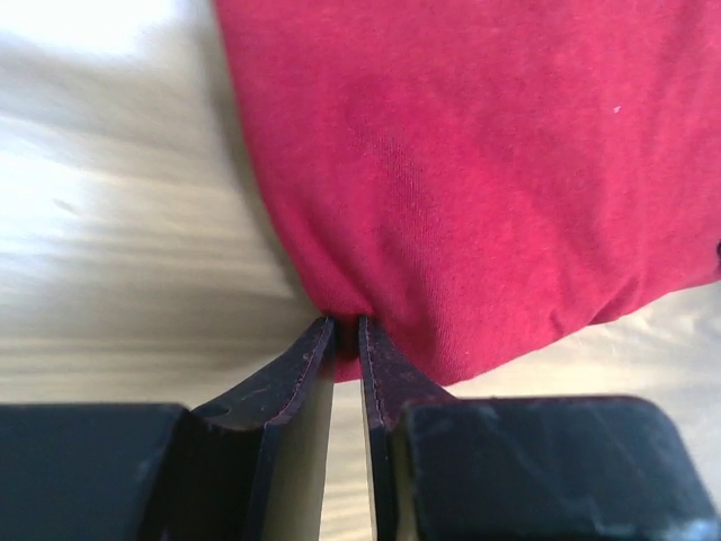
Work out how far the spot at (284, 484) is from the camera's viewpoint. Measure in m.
0.065 metres
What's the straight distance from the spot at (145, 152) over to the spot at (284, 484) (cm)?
8.9 centimetres
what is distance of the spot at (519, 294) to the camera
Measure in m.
0.177 metres
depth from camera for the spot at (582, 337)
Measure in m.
0.213 metres
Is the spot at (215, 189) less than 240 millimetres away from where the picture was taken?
yes
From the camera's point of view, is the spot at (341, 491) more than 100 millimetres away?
yes
